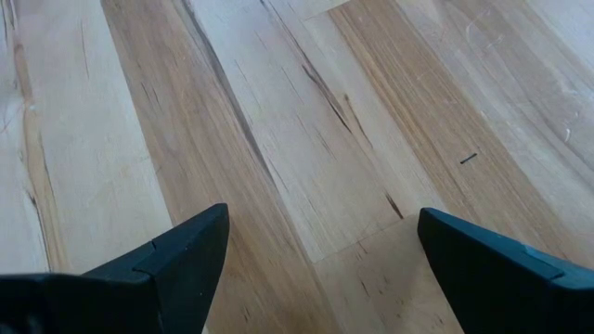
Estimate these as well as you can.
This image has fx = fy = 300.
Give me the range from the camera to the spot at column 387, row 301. Approximately 108mm.
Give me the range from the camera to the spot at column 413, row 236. Approximately 114mm.
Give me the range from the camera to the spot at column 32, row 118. Approximately 145mm.
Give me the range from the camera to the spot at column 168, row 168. Approximately 131mm.
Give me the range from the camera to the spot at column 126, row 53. Approximately 151mm.
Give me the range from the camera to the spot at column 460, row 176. Approximately 118mm.
